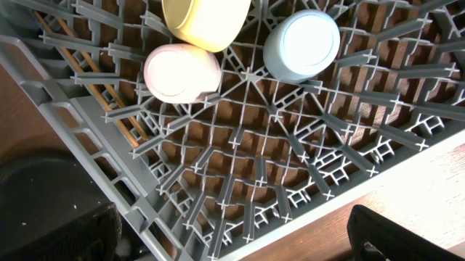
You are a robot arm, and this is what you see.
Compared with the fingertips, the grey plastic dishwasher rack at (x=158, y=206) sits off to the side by ten centimetres to the left.
